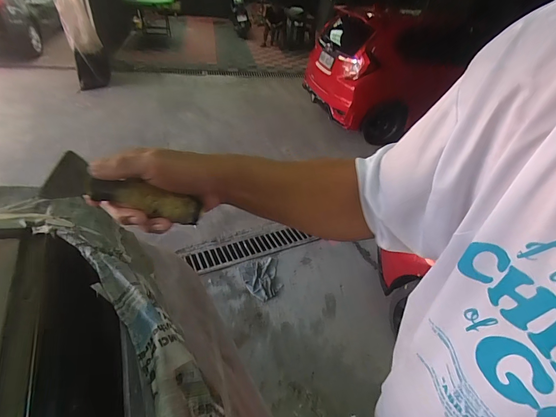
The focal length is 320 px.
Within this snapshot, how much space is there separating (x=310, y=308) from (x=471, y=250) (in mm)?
2082

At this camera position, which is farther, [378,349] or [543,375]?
[378,349]

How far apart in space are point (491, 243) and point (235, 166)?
24.1 cm

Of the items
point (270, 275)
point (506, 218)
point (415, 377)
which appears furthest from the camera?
point (270, 275)

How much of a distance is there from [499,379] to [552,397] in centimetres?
3.4

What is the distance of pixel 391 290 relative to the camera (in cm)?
211.4

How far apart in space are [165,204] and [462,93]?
28.1 cm

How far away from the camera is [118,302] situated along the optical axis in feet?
1.499

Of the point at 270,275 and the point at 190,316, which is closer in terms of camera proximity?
the point at 190,316

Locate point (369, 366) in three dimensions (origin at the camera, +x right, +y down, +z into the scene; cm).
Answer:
(54.7, 94.0, 188.2)

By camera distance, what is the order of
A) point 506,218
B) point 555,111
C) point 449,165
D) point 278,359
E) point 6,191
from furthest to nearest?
1. point 278,359
2. point 6,191
3. point 449,165
4. point 506,218
5. point 555,111

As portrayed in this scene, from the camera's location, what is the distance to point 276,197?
0.358 m

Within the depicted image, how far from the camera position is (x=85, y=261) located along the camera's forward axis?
492 millimetres

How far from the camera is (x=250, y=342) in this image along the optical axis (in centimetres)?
192.4

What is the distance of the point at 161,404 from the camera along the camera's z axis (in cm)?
36.5

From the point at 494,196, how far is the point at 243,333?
2.044 m

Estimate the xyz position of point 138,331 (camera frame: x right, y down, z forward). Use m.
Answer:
(-0.194, 0.171, 0.440)

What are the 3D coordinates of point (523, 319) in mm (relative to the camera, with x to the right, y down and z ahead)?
(155, 70, 200)

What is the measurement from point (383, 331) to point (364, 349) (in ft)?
0.607

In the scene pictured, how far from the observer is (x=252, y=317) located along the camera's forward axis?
2172 millimetres

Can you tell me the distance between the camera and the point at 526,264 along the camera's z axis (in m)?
0.198

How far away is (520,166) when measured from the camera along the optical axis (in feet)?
0.659

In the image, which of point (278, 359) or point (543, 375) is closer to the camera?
point (543, 375)
